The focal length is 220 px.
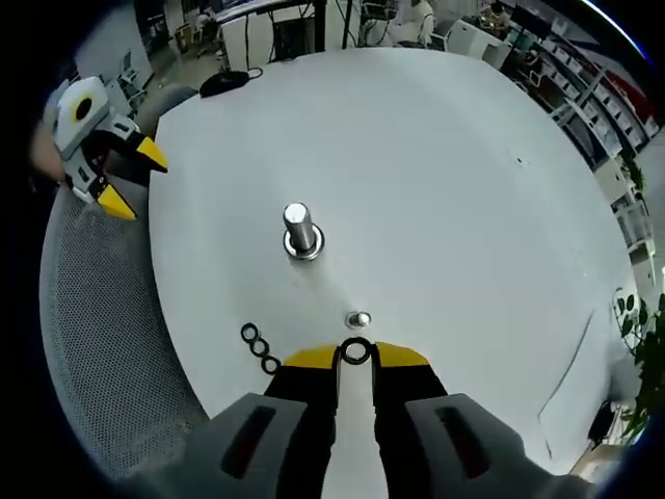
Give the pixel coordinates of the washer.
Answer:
(355, 351)

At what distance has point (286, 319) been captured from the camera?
186 millimetres

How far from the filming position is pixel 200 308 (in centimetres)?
18.1

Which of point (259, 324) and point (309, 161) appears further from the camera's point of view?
point (309, 161)

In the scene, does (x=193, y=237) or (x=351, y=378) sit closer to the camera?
(x=351, y=378)

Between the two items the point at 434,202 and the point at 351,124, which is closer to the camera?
the point at 434,202

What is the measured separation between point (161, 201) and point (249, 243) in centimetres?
17.0

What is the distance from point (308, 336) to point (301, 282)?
50 millimetres

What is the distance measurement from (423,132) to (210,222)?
31.2 centimetres

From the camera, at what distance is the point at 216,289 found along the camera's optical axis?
0.620 feet

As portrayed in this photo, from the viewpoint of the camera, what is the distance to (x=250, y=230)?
0.696 ft

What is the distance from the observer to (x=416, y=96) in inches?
12.69

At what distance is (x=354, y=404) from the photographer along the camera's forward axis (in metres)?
0.163

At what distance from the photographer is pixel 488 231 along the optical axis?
9.15 inches

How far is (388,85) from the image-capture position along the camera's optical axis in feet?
1.074

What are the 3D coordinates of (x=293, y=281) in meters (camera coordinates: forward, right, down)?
(0.198, -0.049, 0.030)

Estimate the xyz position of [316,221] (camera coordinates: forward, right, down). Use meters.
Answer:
(0.219, -0.030, -0.027)

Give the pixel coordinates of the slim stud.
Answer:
(360, 319)

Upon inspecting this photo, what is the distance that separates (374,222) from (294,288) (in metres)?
0.103
